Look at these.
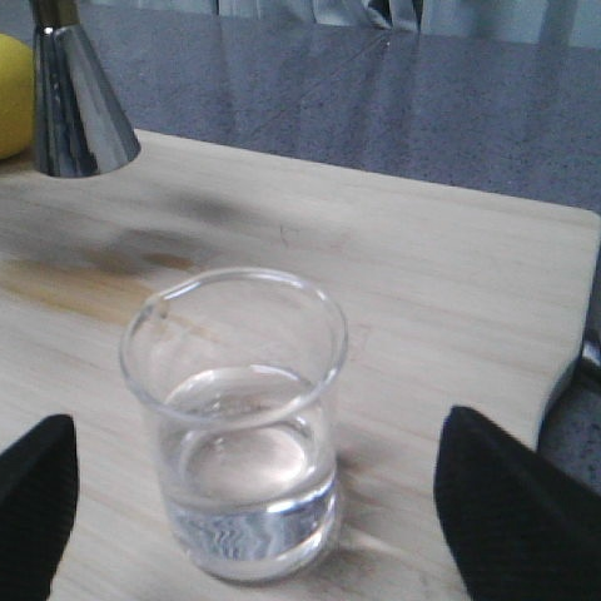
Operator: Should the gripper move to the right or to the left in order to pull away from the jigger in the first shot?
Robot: right
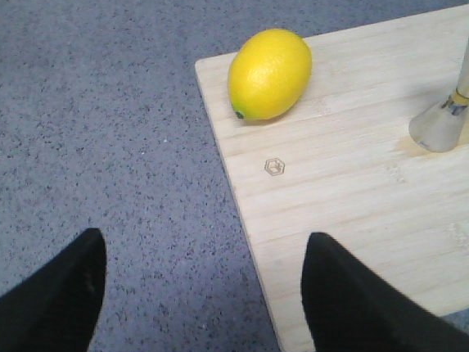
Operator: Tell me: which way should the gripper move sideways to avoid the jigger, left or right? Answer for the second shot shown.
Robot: left
